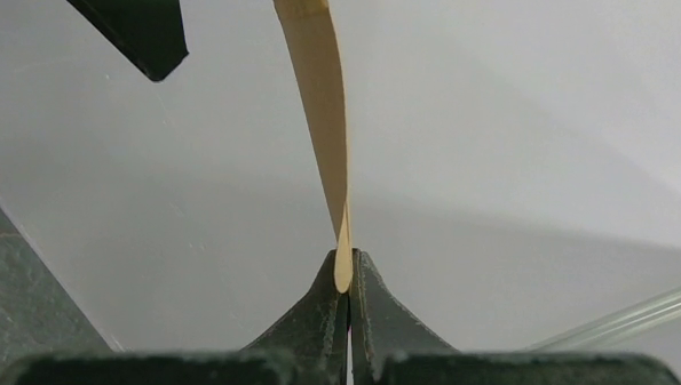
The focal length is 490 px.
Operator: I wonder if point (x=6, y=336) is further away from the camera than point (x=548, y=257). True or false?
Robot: false
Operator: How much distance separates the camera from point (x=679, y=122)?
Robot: 63.0 centimeters
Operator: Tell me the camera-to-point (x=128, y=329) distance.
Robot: 67.7 centimeters
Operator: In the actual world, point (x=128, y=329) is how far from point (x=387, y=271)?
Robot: 36.3 centimeters
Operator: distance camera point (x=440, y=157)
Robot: 62.2 centimeters
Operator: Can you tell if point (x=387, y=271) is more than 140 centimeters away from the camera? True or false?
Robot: false
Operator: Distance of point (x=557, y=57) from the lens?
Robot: 58.9 centimeters
